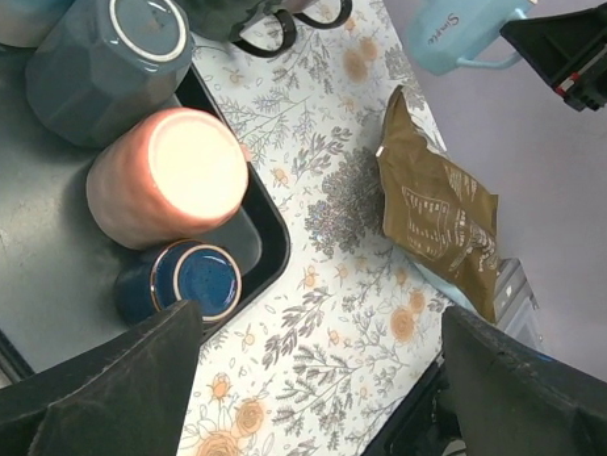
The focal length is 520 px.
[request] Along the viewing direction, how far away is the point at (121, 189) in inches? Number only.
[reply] 13.1
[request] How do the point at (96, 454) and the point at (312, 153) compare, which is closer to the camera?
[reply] point at (96, 454)
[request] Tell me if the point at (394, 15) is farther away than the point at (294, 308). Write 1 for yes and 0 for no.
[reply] 1
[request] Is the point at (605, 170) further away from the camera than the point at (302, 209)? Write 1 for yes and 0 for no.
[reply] 1
